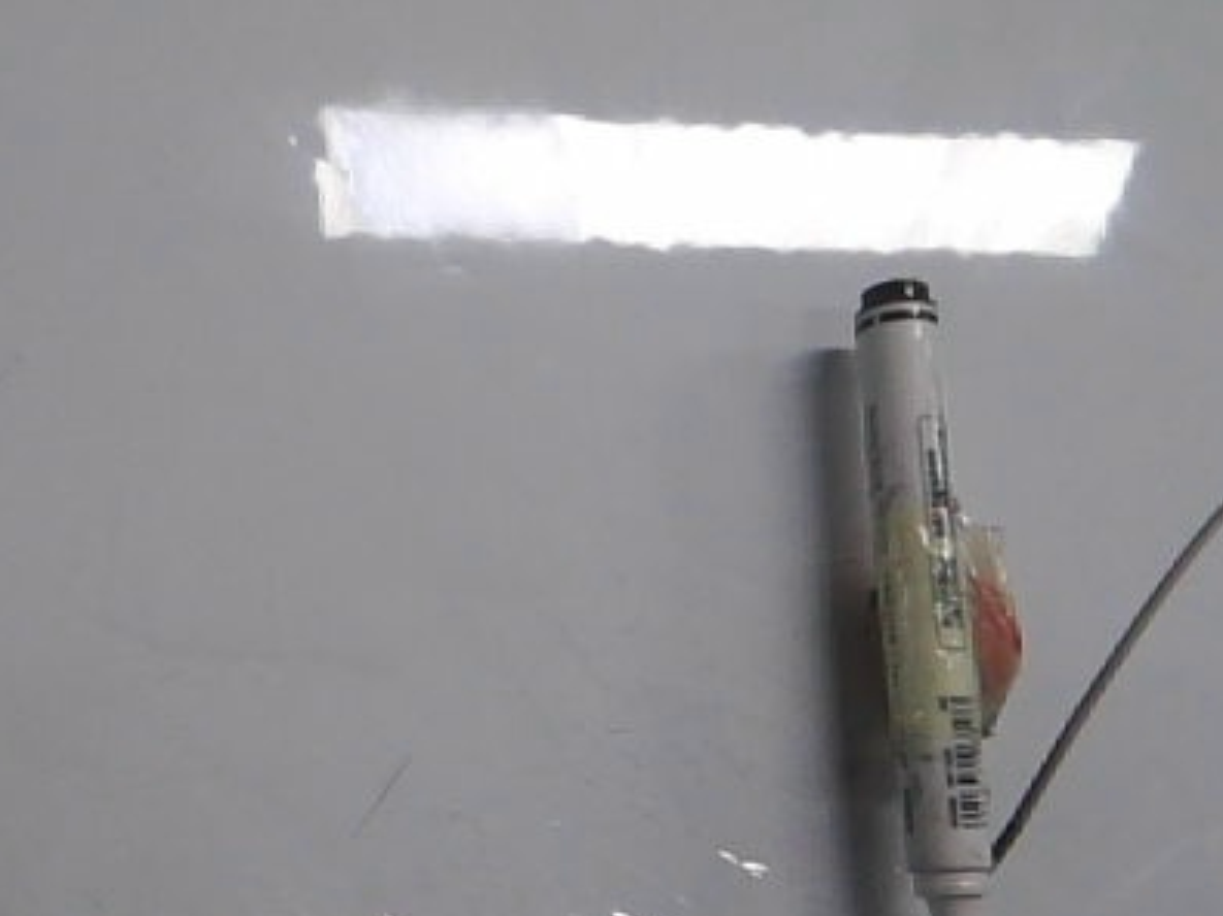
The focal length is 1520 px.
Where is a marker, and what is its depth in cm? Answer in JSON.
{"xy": [918, 552], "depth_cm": 27.9}
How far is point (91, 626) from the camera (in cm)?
27.0
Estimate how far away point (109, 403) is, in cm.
27.6
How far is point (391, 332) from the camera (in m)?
0.286
